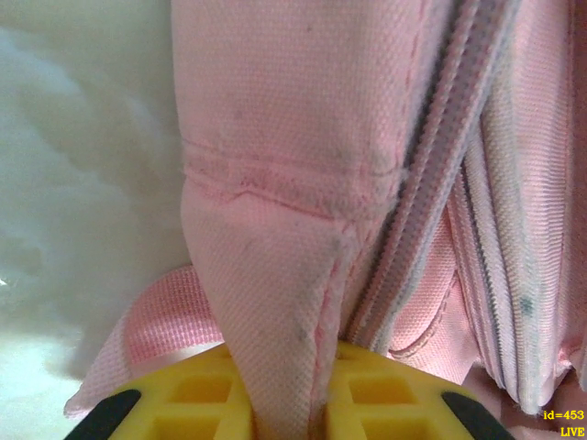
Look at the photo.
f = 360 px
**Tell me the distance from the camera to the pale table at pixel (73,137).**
~0.073 metres

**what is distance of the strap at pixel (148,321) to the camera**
~0.090 metres

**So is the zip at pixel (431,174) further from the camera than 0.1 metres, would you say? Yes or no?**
no

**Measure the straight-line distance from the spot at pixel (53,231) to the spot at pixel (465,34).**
~0.093 metres

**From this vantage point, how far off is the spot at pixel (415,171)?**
~0.075 metres

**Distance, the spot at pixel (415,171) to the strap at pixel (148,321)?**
~0.073 metres

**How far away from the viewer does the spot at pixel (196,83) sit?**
~0.066 metres

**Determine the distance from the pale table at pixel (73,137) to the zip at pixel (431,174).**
~0.074 metres

